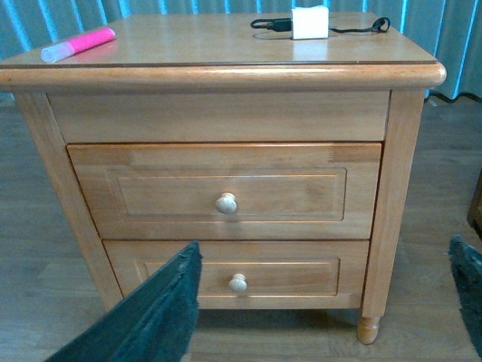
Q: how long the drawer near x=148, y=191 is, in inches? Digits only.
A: 14.4
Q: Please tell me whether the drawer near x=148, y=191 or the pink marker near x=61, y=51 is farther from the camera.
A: drawer
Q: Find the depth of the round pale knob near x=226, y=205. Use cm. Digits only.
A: 43.8
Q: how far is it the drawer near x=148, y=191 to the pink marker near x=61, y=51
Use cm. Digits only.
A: 18.4
